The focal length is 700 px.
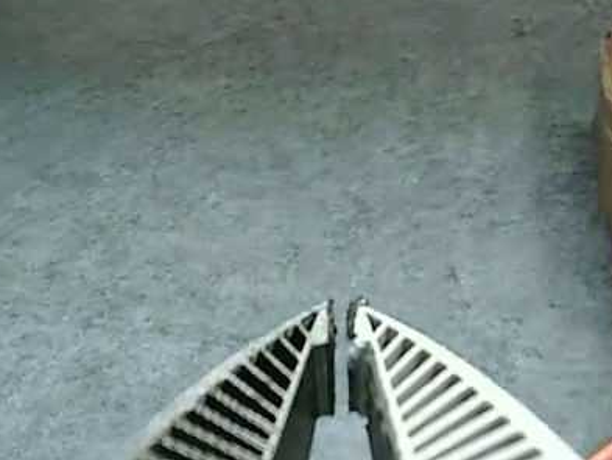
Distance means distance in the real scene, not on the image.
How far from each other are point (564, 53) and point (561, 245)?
14.8cm

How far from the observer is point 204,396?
0.344 ft

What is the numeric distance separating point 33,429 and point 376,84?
9.76 inches

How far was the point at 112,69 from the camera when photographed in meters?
0.469

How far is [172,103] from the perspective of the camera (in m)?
0.431

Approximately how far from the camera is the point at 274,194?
0.359 meters

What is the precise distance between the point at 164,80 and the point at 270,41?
0.072 m

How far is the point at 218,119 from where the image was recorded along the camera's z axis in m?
0.411

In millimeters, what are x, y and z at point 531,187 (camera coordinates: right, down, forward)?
(108, -20, 328)

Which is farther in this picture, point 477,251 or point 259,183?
point 259,183

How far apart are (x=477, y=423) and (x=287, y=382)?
32 millimetres

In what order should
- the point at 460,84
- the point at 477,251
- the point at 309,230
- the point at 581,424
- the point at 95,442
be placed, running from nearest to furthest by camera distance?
the point at 581,424, the point at 95,442, the point at 477,251, the point at 309,230, the point at 460,84

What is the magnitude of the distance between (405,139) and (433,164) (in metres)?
0.026

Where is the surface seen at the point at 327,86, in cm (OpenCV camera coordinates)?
(1.3, -8.5, 41.4)

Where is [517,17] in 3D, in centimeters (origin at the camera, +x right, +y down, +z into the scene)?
(13.2, -13.2, 42.7)

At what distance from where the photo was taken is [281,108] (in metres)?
0.407

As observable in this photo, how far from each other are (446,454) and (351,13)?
41.3 centimetres

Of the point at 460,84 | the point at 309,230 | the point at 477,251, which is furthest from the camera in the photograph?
the point at 460,84

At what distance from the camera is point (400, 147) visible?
1.196 feet

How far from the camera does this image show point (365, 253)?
321 mm

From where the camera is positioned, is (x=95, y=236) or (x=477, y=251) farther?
(x=95, y=236)

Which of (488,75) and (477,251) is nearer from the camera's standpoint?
(477,251)

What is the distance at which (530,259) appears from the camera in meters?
0.299
